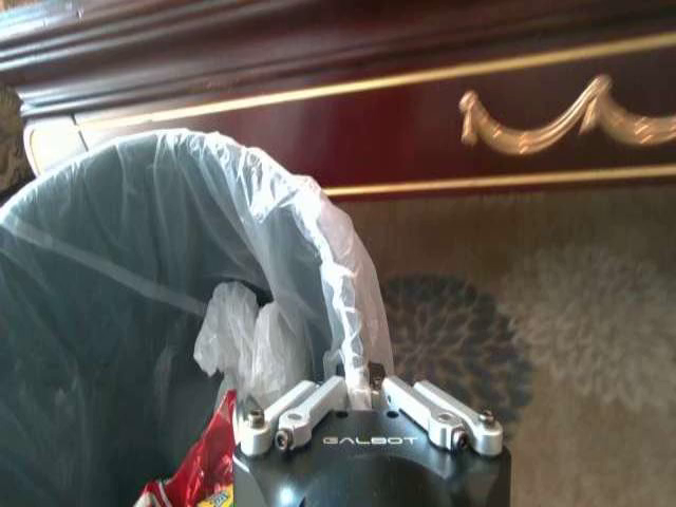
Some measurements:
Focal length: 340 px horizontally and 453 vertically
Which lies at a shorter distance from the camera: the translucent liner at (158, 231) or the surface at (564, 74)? the translucent liner at (158, 231)
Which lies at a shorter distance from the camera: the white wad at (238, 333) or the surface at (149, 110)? the white wad at (238, 333)
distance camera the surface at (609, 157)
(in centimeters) approx. 34.1 cm
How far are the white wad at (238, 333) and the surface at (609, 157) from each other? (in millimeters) approx. 378 mm
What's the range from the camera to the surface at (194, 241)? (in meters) approx. 0.258 m
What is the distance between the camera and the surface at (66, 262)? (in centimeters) approx. 22.8 cm
